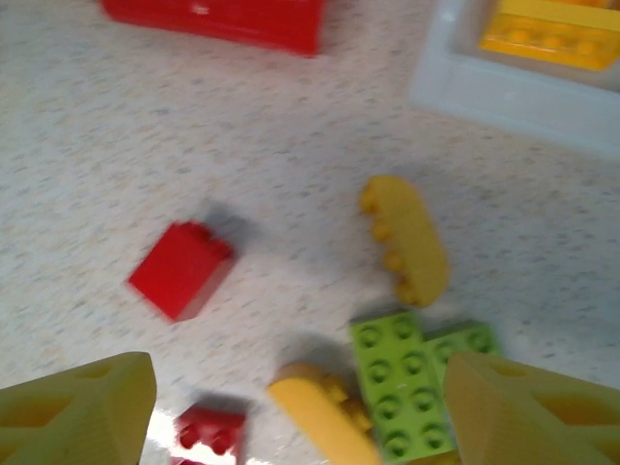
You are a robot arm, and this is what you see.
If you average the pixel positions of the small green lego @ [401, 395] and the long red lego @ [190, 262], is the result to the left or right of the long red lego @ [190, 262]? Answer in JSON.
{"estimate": "right"}
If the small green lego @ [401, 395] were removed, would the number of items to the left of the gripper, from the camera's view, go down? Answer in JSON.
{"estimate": "no"}
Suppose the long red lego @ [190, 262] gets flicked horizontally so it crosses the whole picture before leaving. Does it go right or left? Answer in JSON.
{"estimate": "right"}
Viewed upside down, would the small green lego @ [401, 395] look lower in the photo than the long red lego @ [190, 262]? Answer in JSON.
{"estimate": "no"}
